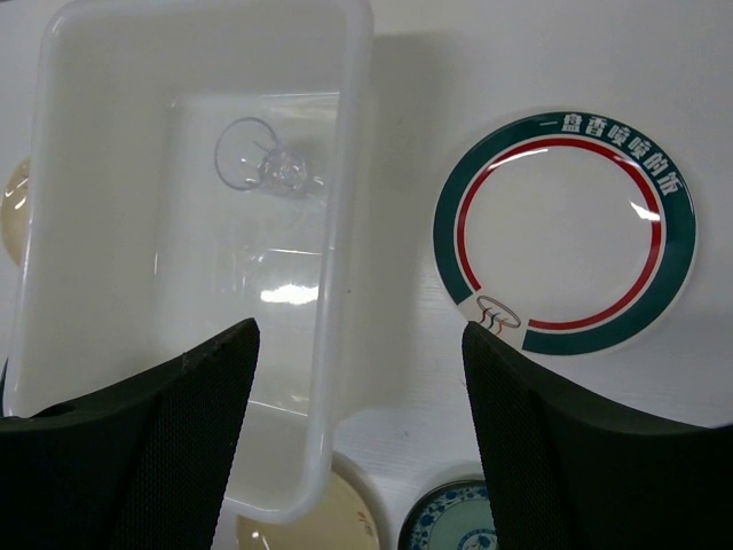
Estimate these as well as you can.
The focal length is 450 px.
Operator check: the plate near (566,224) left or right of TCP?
right
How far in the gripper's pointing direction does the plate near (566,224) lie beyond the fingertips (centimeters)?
18.8
